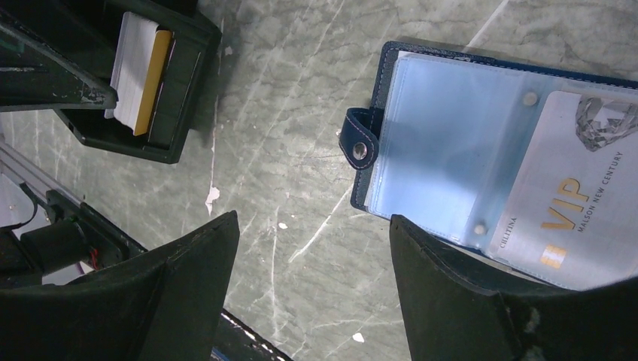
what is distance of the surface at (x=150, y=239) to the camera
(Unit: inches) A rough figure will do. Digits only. 15
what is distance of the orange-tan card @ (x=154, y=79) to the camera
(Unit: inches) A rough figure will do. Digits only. 9
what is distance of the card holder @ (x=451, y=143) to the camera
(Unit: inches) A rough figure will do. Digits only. 7
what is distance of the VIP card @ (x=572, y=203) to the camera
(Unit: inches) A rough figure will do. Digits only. 6
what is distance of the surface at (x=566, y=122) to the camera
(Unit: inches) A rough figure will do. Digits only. 6
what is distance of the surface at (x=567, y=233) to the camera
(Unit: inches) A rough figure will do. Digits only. 6
